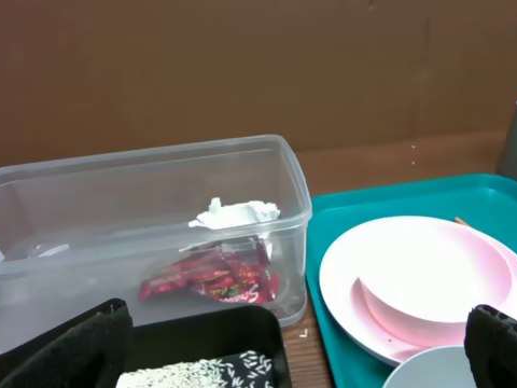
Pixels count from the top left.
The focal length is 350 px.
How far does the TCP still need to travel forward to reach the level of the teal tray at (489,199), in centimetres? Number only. 32.9
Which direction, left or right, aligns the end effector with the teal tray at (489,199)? right
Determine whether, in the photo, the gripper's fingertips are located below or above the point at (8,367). above
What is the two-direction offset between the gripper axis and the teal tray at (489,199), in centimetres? 24.3 to the right, 13.1 down
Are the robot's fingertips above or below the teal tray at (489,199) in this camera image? below
